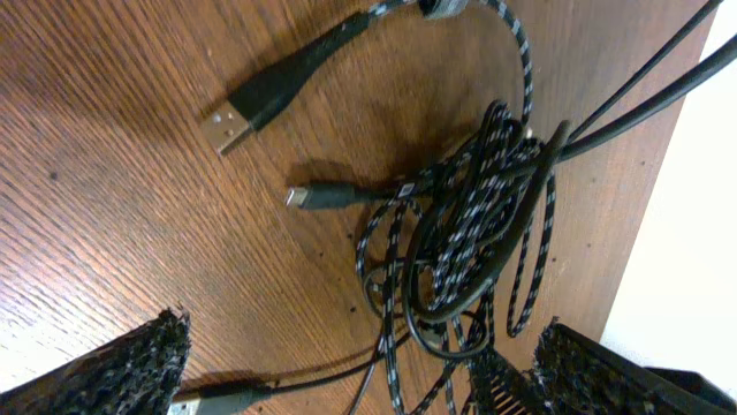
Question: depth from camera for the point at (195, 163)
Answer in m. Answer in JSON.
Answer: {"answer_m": 0.128}

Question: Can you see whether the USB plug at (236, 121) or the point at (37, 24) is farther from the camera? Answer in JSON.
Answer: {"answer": "USB plug at (236, 121)"}

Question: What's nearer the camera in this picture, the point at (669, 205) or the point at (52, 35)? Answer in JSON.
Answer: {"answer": "point at (52, 35)"}

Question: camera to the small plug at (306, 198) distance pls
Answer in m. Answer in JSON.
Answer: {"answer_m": 0.161}

